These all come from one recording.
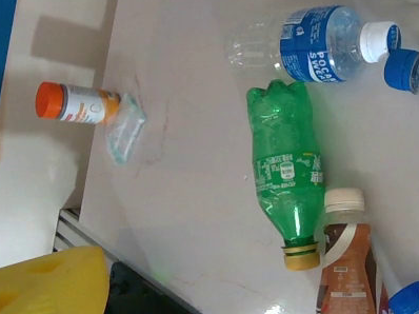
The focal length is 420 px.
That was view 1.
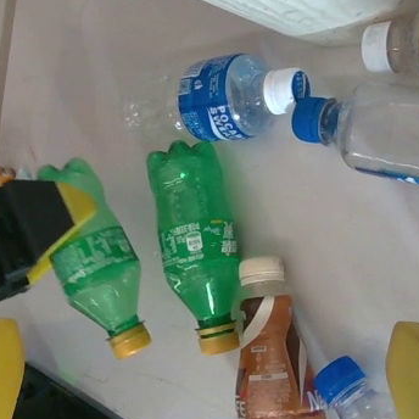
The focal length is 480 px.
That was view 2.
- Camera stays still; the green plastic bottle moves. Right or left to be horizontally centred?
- right
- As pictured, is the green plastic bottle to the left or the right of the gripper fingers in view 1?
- right
